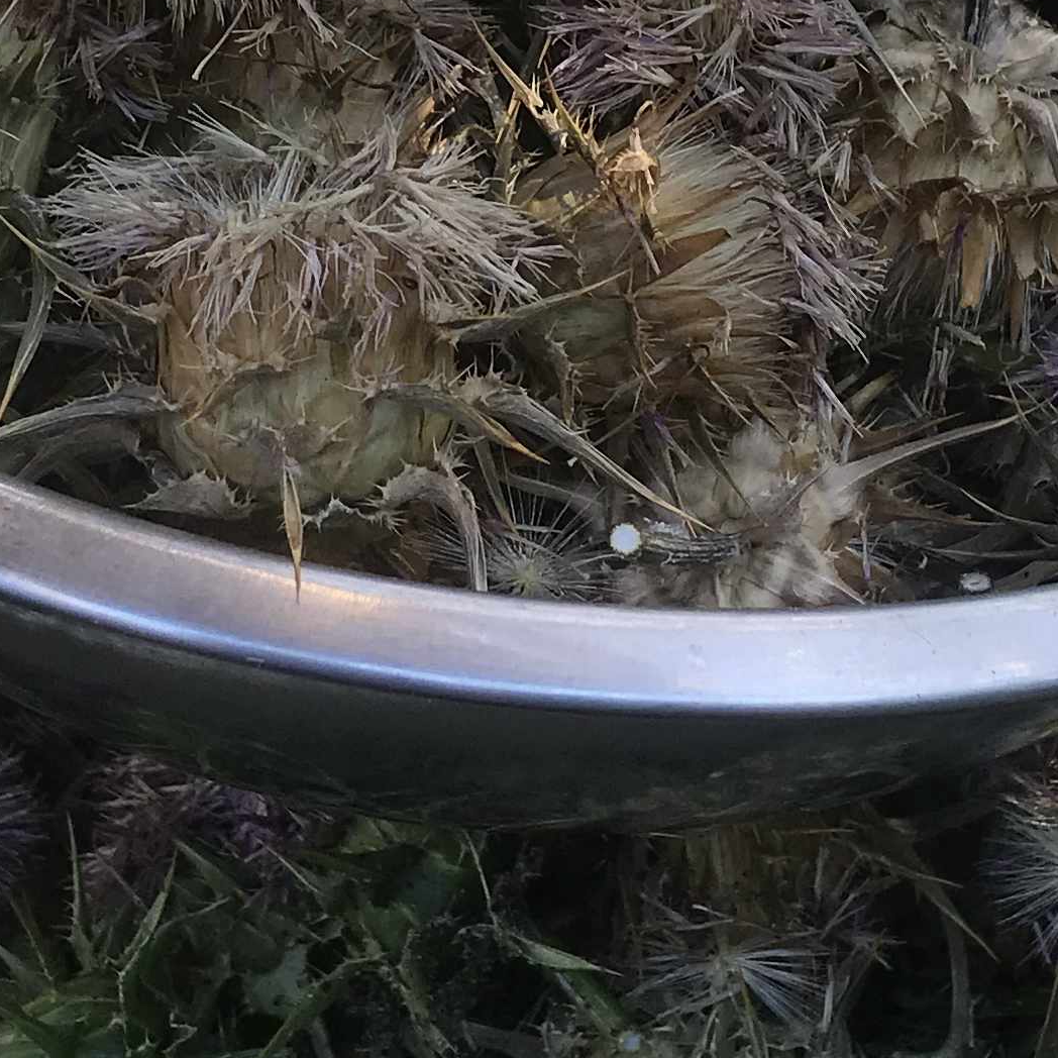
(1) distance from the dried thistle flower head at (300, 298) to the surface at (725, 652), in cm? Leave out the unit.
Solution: 7.2
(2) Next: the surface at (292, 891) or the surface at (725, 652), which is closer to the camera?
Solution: surface at (725, 652)
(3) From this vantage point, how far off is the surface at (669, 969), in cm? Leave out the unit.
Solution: 54.9
